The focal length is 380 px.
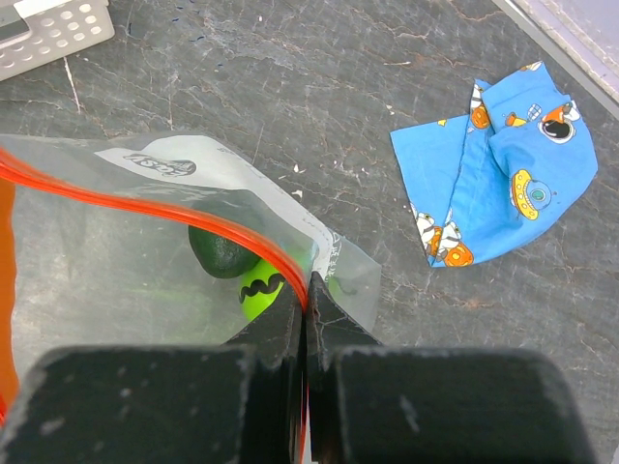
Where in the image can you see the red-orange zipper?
(145, 208)

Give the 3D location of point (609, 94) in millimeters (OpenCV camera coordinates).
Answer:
(402, -186, 500)

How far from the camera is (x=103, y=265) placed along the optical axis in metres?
0.326

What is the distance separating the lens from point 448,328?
40.9 centimetres

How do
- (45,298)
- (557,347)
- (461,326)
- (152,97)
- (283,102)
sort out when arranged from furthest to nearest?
(557,347), (461,326), (283,102), (152,97), (45,298)

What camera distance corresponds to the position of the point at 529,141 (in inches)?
16.13

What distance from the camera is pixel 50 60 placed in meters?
0.324

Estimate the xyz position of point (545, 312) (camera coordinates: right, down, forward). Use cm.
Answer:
(28.0, 9.5, 44.5)

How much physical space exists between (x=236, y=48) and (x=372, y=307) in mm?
294

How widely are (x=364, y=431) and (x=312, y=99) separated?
39.2cm

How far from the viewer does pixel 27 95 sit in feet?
1.055

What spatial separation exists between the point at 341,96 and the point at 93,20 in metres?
0.231

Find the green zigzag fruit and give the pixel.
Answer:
[259,290]

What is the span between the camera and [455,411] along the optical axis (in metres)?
0.031

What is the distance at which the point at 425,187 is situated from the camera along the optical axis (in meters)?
0.414

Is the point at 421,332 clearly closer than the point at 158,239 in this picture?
No

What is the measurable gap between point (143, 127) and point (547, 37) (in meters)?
0.502

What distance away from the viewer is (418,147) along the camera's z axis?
41.5cm

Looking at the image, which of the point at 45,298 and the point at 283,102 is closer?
the point at 45,298
